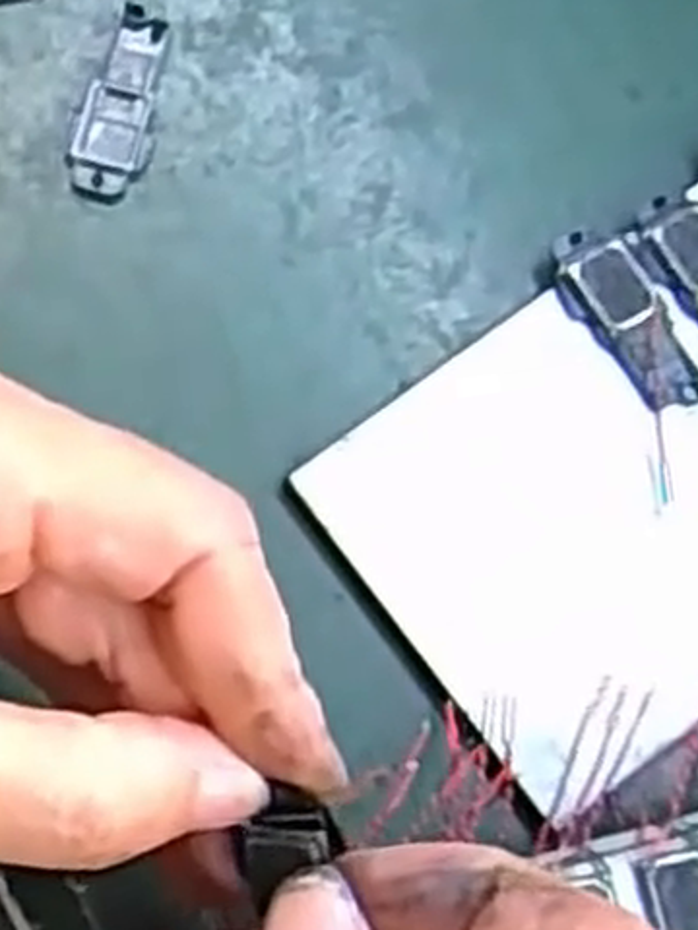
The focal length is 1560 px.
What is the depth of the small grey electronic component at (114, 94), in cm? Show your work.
Opposite edges: (142, 6), (94, 199)
True span ≈ 4.0 cm
Apparent span = √((142 - 94)² + (199 - 6)²) = 199 px
Distance = focal length × true span / apparent span = 1560 × 4.0 / 199 = 31.4 cm
